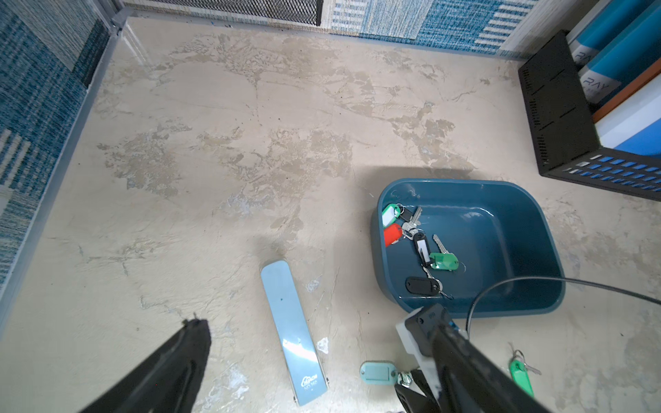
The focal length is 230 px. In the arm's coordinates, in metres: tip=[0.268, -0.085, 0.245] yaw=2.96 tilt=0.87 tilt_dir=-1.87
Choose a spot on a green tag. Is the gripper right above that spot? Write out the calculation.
Green tag: pixel (443, 260)
Where the gripper would land: (298, 314)
Error right in the image ≈ 0.216 m
Error up in the image ≈ 0.064 m
Image right, in the arm's axes = (cos(yaw), sin(yaw)) = (cos(2.96), sin(2.96)) = (-0.984, 0.181)
Image up, in the arm's axes = (-sin(yaw), cos(yaw)) = (-0.181, -0.984)
Move = error right × image right + error up × image up = 0.216 × (-0.984, 0.181) + 0.064 × (-0.181, -0.984) = (-0.224, -0.024) m
Goal = tip + move = (0.268, -0.085) + (-0.224, -0.024) = (0.044, -0.109) m
Length of the move = √((-0.224)² + (-0.024)²) = 0.225 m
Lined up (within 0.02 m)? 0.225 ≥ 0.02, so no
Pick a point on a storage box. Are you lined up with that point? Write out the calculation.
Storage box: pixel (500, 232)
Where the gripper would land: (298, 314)
Error right in the image ≈ 0.327 m
Error up in the image ≈ 0.109 m
Image right, in the arm's axes = (cos(yaw), sin(yaw)) = (cos(2.96), sin(2.96)) = (-0.984, 0.181)
Image up, in the arm's axes = (-sin(yaw), cos(yaw)) = (-0.181, -0.984)
Move = error right × image right + error up × image up = 0.327 × (-0.984, 0.181) + 0.109 × (-0.181, -0.984) = (-0.341, -0.048) m
Goal = tip + move = (0.268, -0.085) + (-0.341, -0.048) = (-0.073, -0.133) m
Length of the move = √((-0.341)² + (-0.048)²) = 0.344 m
Lined up (within 0.02 m)? 0.344 ≥ 0.02, so no
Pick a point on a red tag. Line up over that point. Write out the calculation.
Red tag: pixel (392, 234)
Where the gripper would land: (298, 314)
Error right in the image ≈ 0.139 m
Error up in the image ≈ 0.099 m
Image right, in the arm's axes = (cos(yaw), sin(yaw)) = (cos(2.96), sin(2.96)) = (-0.984, 0.181)
Image up, in the arm's axes = (-sin(yaw), cos(yaw)) = (-0.181, -0.984)
Move = error right × image right + error up × image up = 0.139 × (-0.984, 0.181) + 0.099 × (-0.181, -0.984) = (-0.155, -0.072) m
Goal = tip + move = (0.268, -0.085) + (-0.155, -0.072) = (0.113, -0.157) m
Length of the move = √((-0.155)² + (-0.072)²) = 0.171 m
Lined up before the move (within 0.02 m)? 0.171 ≥ 0.02, so no
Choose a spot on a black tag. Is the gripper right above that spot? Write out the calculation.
Black tag: pixel (420, 286)
Where the gripper would land: (298, 314)
Error right in the image ≈ 0.175 m
Error up in the image ≈ 0.030 m
Image right, in the arm's axes = (cos(yaw), sin(yaw)) = (cos(2.96), sin(2.96)) = (-0.984, 0.181)
Image up, in the arm's axes = (-sin(yaw), cos(yaw)) = (-0.181, -0.984)
Move = error right × image right + error up × image up = 0.175 × (-0.984, 0.181) + 0.030 × (-0.181, -0.984) = (-0.178, 0.002) m
Goal = tip + move = (0.268, -0.085) + (-0.178, 0.002) = (0.090, -0.083) m
Length of the move = √((-0.178)² + 0.002²) = 0.178 m
Lined up (within 0.02 m)? 0.178 ≥ 0.02, so no
